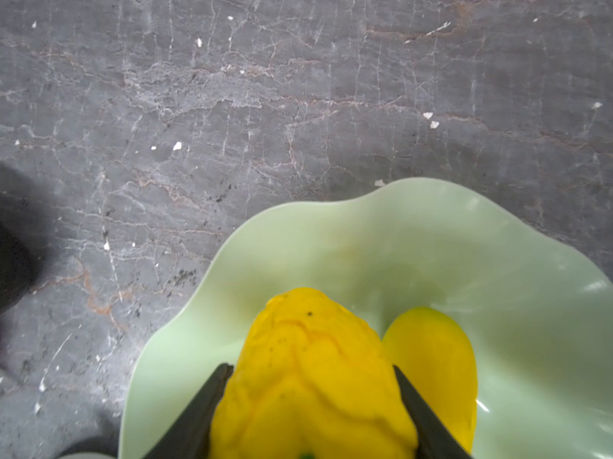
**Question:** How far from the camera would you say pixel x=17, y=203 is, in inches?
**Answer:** It's about 7.1in away.

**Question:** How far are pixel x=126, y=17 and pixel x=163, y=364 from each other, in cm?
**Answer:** They're about 21.5cm apart.

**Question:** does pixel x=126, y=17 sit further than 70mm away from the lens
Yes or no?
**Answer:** Yes

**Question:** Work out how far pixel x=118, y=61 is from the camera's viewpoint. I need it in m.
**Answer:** I'd say 0.181m.

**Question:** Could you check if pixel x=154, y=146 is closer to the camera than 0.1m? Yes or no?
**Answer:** No

